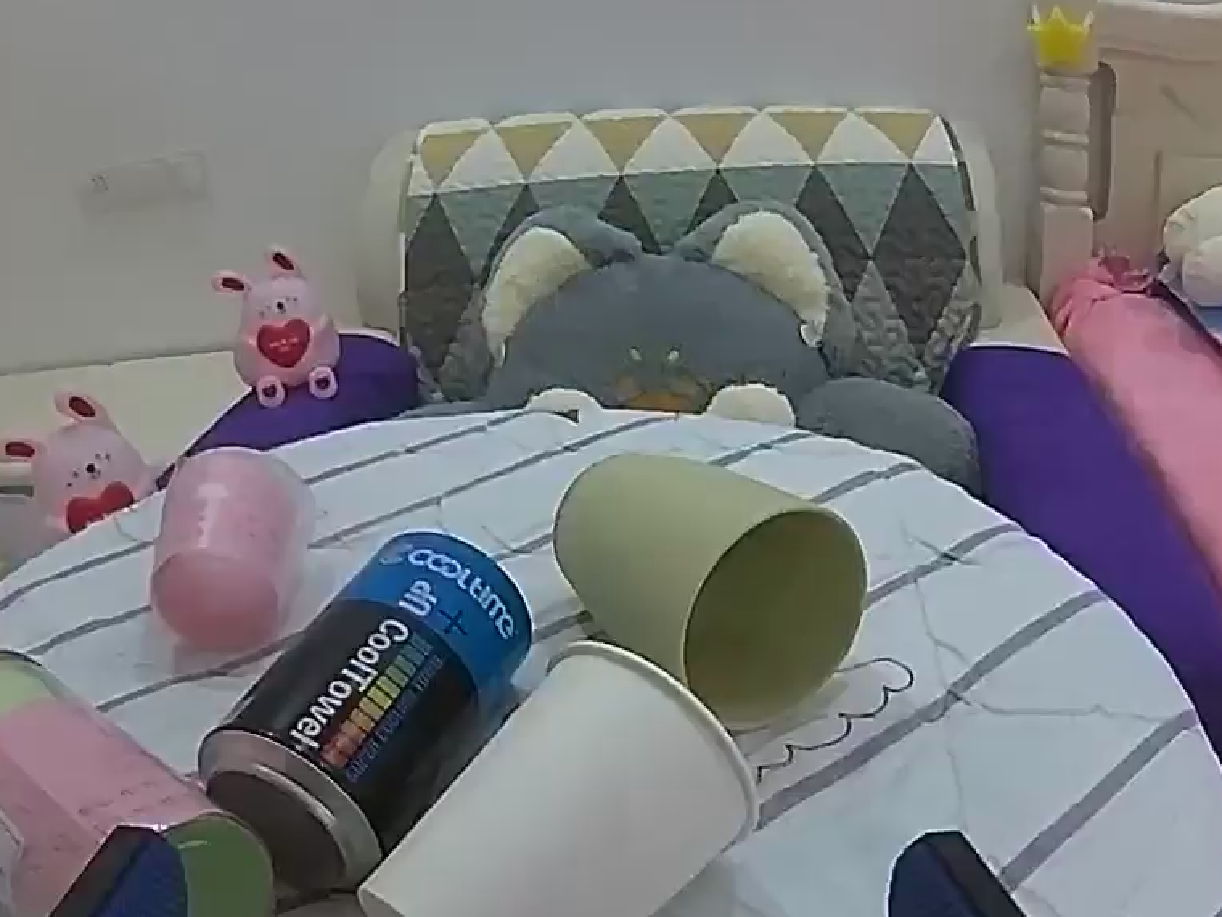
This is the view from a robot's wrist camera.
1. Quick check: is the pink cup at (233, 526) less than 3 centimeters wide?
No.
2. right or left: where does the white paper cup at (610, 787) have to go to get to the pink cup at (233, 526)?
Left.
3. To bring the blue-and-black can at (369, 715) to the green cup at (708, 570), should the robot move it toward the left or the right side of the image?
Right.
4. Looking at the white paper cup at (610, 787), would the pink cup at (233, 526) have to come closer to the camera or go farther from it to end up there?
Closer.
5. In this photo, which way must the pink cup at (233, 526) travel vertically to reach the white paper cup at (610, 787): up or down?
Down.
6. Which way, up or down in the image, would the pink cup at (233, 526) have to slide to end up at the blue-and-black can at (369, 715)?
Down.
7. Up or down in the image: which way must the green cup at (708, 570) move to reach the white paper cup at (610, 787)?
Down.
